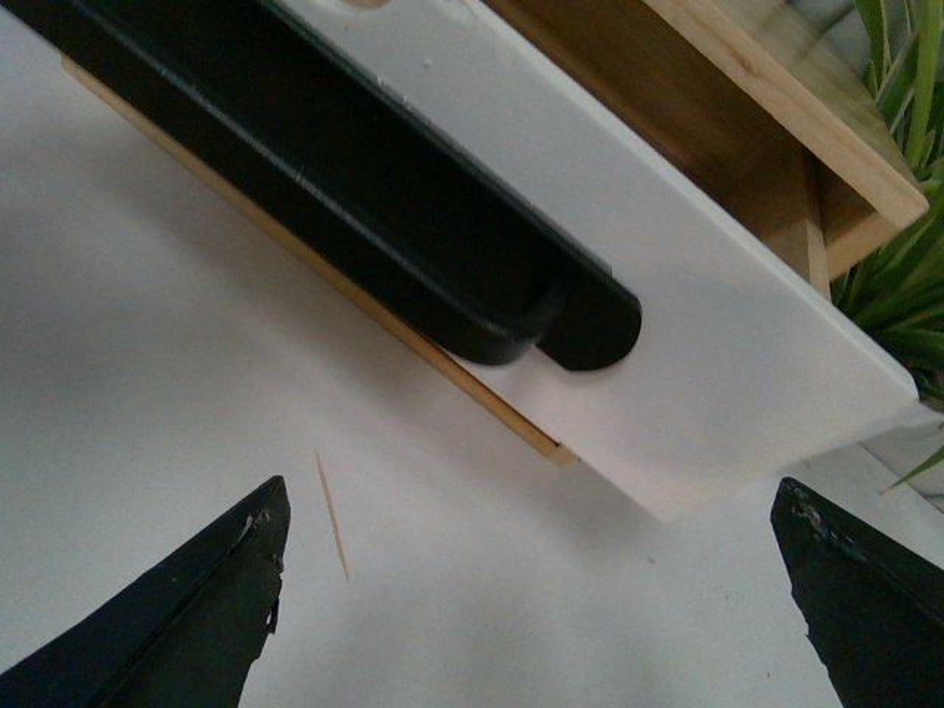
**Question:** Need the vertical delta between the gripper's pointing axis and the thin wooden stick at <334, 519> in gripper coordinates.
**Answer:** 0.114 meters down relative to the gripper axis.

**Question:** How far across, left or right, is the thin wooden stick at <334, 519> from the jaws?
**Answer:** 0.067 meters left, more or less.

